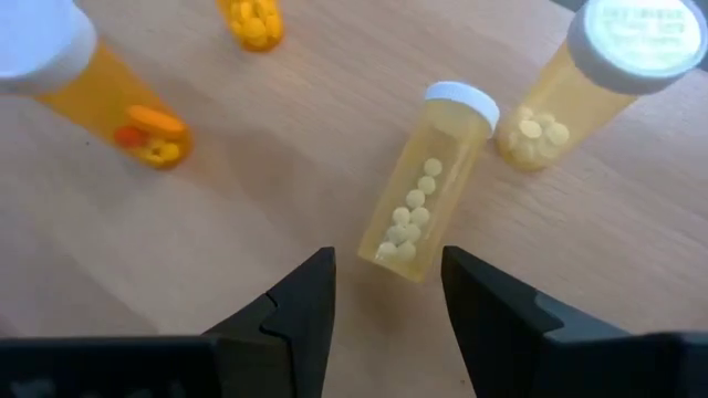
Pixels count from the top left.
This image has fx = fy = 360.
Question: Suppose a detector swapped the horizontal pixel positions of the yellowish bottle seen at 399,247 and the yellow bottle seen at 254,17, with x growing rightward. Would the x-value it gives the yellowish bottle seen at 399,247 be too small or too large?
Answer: Too small.

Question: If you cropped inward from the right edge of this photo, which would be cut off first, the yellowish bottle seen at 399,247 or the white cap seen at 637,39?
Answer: The white cap.

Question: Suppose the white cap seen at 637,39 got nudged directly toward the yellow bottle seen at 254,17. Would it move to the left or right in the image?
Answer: Left.

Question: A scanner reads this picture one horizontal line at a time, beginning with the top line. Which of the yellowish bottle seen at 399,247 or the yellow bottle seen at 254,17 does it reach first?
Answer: The yellow bottle.

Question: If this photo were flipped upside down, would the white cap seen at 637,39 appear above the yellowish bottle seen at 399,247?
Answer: No.

